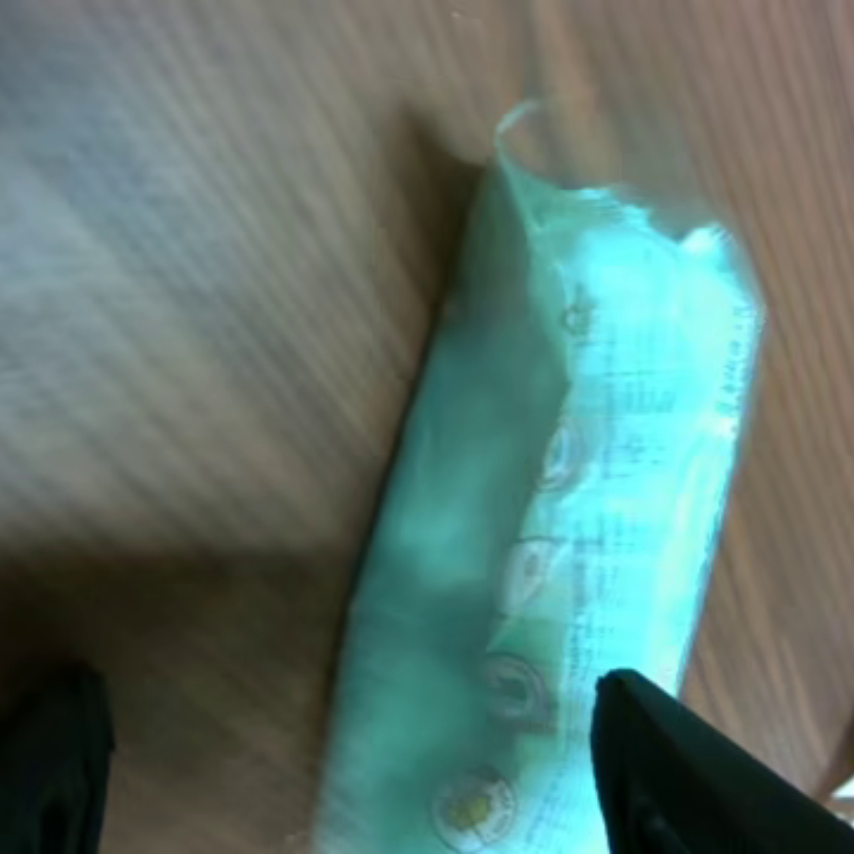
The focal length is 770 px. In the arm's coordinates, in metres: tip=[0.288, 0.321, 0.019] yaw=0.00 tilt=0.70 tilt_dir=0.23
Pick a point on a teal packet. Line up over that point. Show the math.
Teal packet: pixel (532, 577)
Spot straight below the gripper: (255, 621)
Offset right in the picture ≈ 0.030 m
Offset up in the picture ≈ 0.008 m
Picture right, in the arm's axes = (cos(yaw), sin(yaw)) = (cos(0.00), sin(0.00)) = (1.000, 0.000)
Picture up, in the arm's axes = (-sin(yaw), cos(yaw)) = (0.000, 1.000)
Move = offset right * picture right + offset up * picture up = 0.030 * (1.000, 0.000) + 0.008 * (0.000, 1.000) = (0.030, 0.008) m
New position = tip + move = (0.288, 0.321) + (0.030, 0.008) = (0.318, 0.329) m
Length of the move = sqrt(0.030^2 + 0.008^2) = 0.031 m
Lined up before moving (within 0.02 m)? 0.031 >= 0.02, so no
